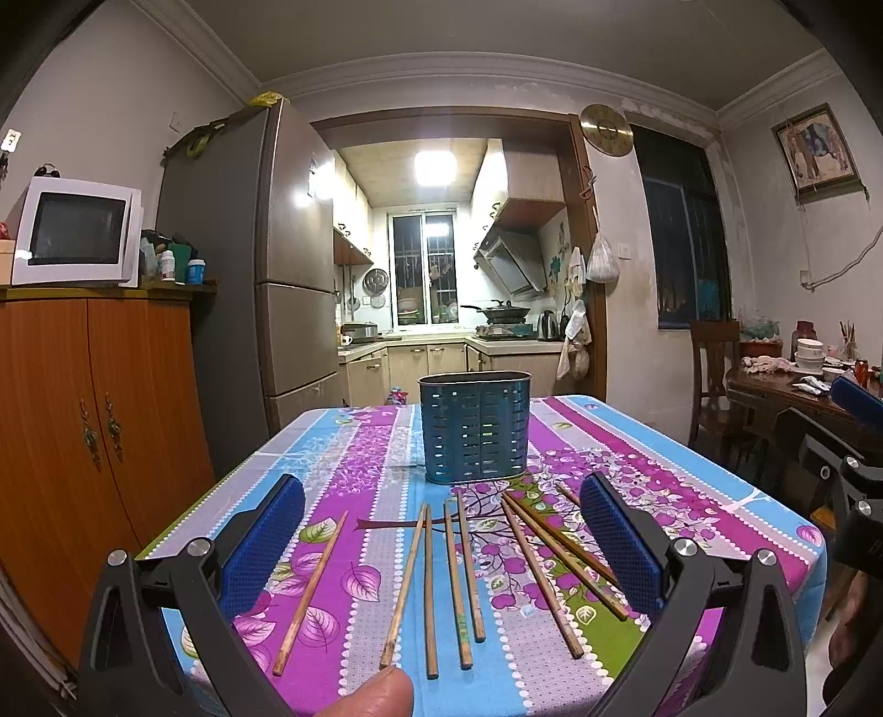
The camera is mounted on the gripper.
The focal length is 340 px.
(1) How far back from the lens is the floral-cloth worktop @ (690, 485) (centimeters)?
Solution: 35.4 centimeters.
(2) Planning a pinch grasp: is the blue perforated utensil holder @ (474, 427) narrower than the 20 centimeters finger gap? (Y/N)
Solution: Y.
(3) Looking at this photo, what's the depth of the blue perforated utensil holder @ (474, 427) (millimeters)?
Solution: 436 millimeters.
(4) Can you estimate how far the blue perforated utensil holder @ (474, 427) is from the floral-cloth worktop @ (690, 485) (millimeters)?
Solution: 318 millimeters.
